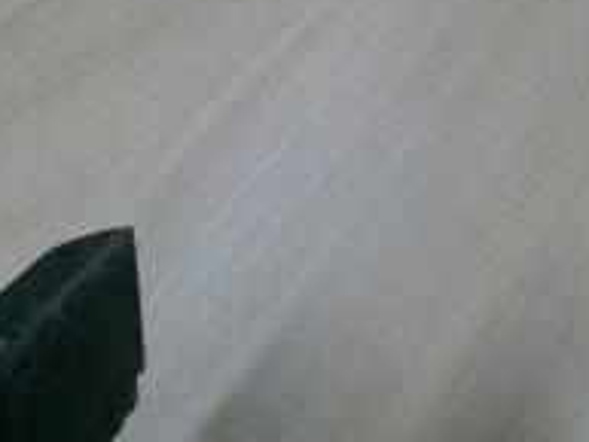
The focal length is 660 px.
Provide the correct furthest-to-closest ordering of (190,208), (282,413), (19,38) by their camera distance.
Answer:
(19,38), (190,208), (282,413)

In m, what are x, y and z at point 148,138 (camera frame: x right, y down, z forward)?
(-0.033, -0.019, 0.156)

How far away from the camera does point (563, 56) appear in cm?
16.2

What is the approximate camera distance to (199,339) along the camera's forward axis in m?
0.132

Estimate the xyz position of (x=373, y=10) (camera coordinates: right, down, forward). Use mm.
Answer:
(21, -55, 172)

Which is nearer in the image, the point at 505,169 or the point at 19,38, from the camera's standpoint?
the point at 505,169

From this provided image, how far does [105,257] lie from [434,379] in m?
0.069

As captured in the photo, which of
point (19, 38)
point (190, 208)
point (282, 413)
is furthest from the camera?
point (19, 38)

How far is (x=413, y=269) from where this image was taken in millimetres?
136

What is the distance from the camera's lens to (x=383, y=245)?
13.9 cm

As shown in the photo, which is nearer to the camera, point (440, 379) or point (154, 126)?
point (440, 379)

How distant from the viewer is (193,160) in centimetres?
15.2

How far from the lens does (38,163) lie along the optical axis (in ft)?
0.504

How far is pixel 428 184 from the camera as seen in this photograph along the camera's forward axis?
146 millimetres

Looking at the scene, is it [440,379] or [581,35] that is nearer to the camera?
[440,379]

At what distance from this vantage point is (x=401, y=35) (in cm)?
16.8

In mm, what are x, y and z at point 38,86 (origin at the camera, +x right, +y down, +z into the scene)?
(-61, -32, 164)

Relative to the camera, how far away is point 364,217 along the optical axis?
0.469 ft

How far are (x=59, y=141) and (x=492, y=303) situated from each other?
0.103 meters

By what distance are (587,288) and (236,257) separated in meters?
0.073

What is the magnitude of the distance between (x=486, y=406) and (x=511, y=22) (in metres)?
0.100

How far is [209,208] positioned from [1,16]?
0.268 feet

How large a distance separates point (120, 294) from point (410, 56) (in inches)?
4.09
